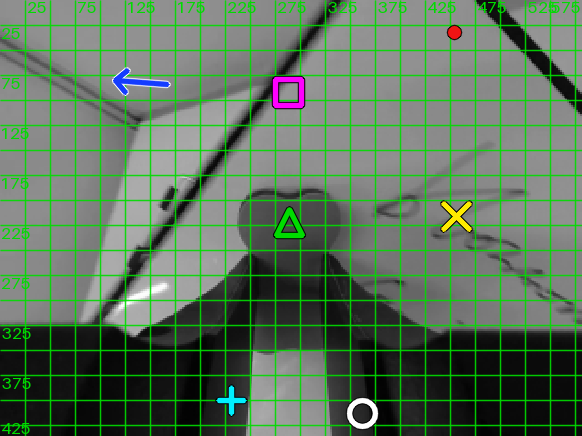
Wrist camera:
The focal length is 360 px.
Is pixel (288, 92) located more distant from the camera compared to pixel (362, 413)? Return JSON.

{"value": true}

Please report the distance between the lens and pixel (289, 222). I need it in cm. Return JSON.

{"value_cm": 14.3}

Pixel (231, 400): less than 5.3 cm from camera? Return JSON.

{"value": false}

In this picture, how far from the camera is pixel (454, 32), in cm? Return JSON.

{"value_cm": 13.4}

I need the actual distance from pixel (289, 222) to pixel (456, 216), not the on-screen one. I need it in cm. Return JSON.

{"value_cm": 7.4}

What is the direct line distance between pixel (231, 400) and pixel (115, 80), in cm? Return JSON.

{"value_cm": 68.4}

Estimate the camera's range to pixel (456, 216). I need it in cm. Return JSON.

{"value_cm": 15.4}

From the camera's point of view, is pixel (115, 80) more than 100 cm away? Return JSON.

{"value": false}

